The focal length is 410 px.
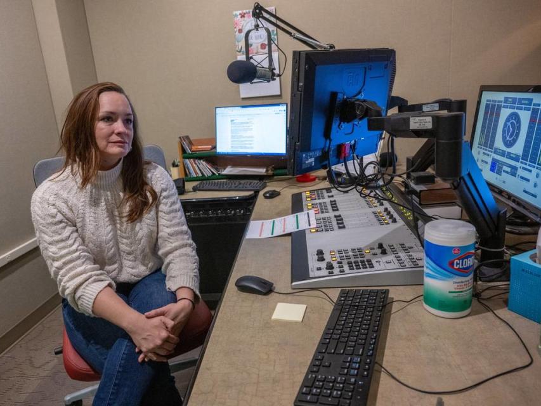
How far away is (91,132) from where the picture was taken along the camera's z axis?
1365 mm

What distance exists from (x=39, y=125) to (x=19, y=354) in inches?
53.7

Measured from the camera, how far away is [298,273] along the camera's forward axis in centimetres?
117

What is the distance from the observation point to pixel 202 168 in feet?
8.73

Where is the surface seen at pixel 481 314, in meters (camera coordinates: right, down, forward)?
(0.48, 0.25, 0.95)

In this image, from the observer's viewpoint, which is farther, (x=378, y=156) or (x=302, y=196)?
(x=378, y=156)

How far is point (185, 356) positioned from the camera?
2076 mm

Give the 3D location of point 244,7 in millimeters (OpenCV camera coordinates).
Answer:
(-168, -1262, 2656)

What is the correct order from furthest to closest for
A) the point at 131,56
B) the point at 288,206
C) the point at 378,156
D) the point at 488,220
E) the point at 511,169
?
the point at 131,56
the point at 378,156
the point at 288,206
the point at 511,169
the point at 488,220

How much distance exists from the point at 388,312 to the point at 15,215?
2.24 metres

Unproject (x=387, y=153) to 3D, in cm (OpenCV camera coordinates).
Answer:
(59, -25, 211)

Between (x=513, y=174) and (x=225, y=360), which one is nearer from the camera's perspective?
(x=225, y=360)

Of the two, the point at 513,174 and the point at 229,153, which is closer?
the point at 513,174

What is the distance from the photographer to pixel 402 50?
8.58 feet

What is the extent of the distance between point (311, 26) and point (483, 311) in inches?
85.8

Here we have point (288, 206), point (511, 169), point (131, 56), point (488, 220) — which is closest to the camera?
point (488, 220)

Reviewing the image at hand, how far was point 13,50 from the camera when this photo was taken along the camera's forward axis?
2.36 m

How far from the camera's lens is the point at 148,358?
3.87 ft

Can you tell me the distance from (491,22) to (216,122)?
178cm

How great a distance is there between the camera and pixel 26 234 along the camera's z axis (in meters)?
2.44

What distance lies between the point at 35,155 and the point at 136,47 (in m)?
0.99

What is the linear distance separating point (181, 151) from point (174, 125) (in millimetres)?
365

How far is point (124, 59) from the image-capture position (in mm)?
2857
